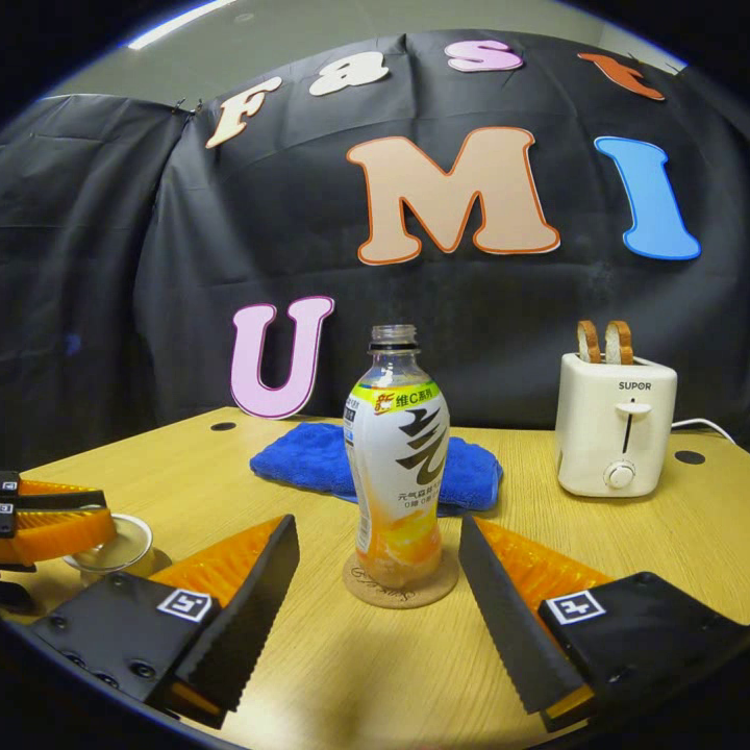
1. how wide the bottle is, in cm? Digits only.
5.4
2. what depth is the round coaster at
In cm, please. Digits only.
20.1
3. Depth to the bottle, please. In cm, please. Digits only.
16.5
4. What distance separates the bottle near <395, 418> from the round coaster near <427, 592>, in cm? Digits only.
16.1
